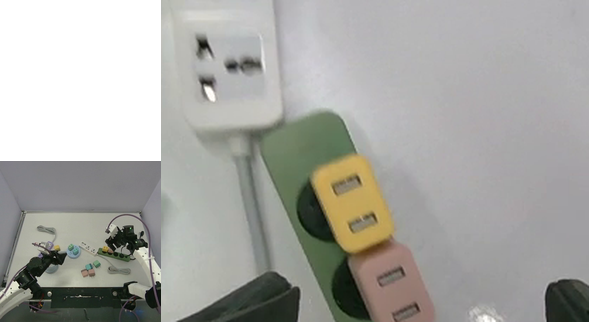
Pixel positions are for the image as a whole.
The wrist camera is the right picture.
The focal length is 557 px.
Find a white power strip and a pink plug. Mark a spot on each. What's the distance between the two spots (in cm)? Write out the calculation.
White power strip: pixel (223, 9), depth ≈ 26.9 cm
Pink plug: pixel (393, 293), depth ≈ 24.7 cm
Offset across the image ≈ 15.9 cm
Depth offset = 26.9 − 24.7 = 2.2 cm
Total distance = √(offset across the image² + depth offset²) = √(15.9² + 2.2²) = 16.1 cm
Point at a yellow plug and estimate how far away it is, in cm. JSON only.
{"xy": [352, 202], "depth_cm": 24.1}
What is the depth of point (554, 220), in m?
0.35
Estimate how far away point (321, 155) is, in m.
0.28
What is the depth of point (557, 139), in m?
0.34
